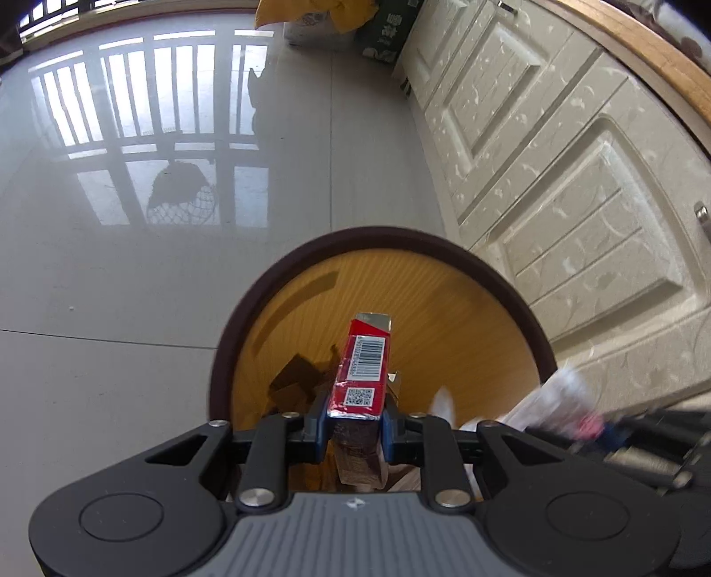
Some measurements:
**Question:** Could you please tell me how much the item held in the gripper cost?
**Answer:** I'm sorry, but its price can't be told from the photo.

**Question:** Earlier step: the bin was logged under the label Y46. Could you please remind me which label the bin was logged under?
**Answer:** It was label Y46.

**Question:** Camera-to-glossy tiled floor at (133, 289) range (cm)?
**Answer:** 41.7 centimeters

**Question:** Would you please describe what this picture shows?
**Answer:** A gripper holds a small red and white box with a barcode above a round bin with a dark rim, on a shiny tiled floor beside pale patterned cabinets.

